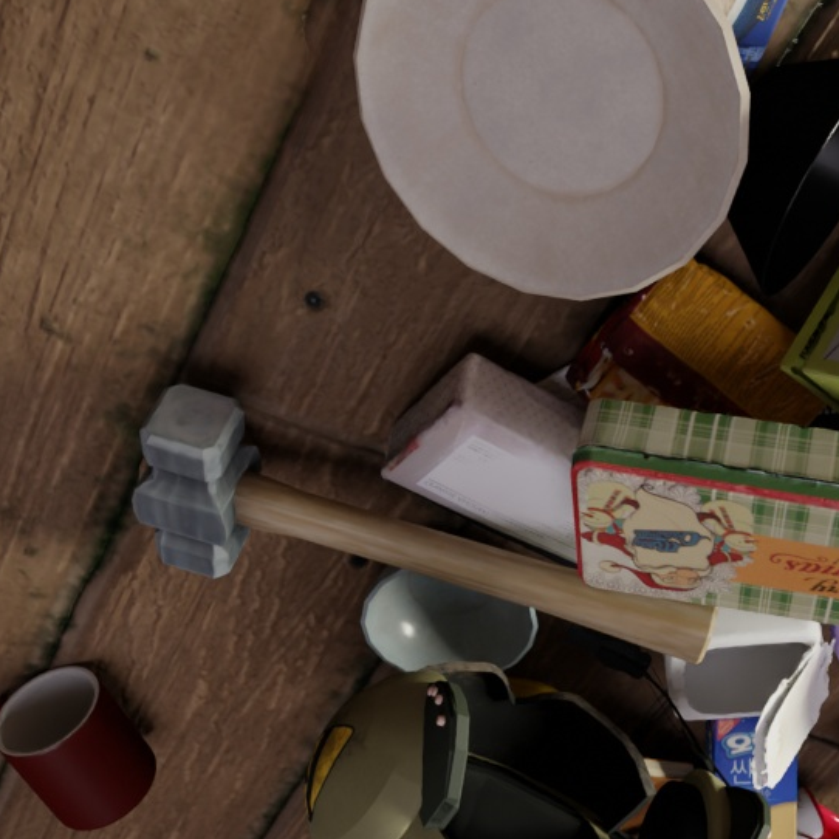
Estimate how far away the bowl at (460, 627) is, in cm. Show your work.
Endpoints: (362, 604), (526, 654)
True size ~ 10.5 cm
Size in pixels = sqrt((526 - 362)**2 + (654 - 604)**2) = 171 px
Focal length ~ 1420 px
Depth = focal length * true size / size in pixels = 1420 * 10.5 / 171 = 87.2 cm
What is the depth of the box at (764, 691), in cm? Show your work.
Endpoints: (757, 613), (757, 788)
True size ~ 10.5 cm
Size in pixels = 788 - 613 = 175 px
Depth = focal length * true size / size in pixels = 1420 * 10.5 / 175 = 85.2 cm
